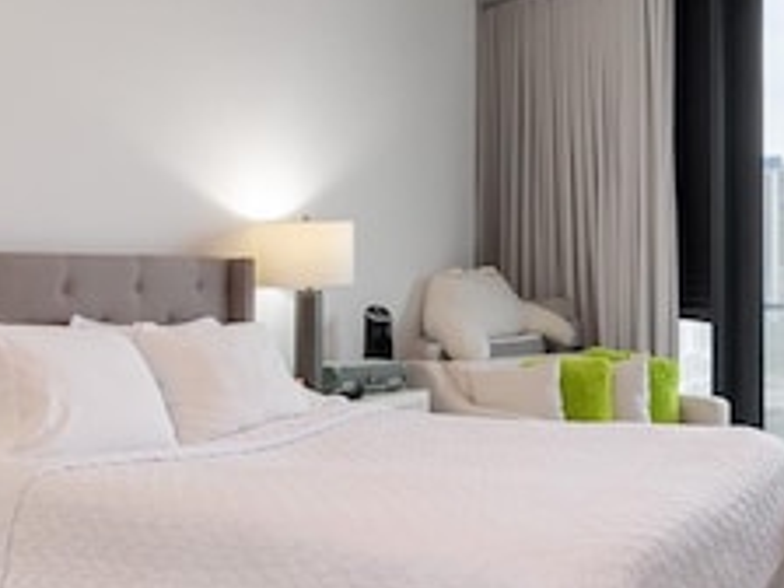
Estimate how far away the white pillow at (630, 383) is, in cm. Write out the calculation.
Edges: (632, 352), (632, 422)
Real size ≈ 30.3 cm
Size in the image = 422 - 352 = 70 px
Focal length ≈ 1040 px
Depth = focal length · real size / size in the image = 1040 · 30.3 / 70 = 450.2 cm
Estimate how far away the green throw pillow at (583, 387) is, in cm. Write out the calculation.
Edges: (588, 352), (588, 422)
Real size ≈ 29.8 cm
Size in the image = 422 - 352 = 70 px
Depth = focal length · real size / size in the image = 1040 · 29.8 / 70 = 442.7 cm
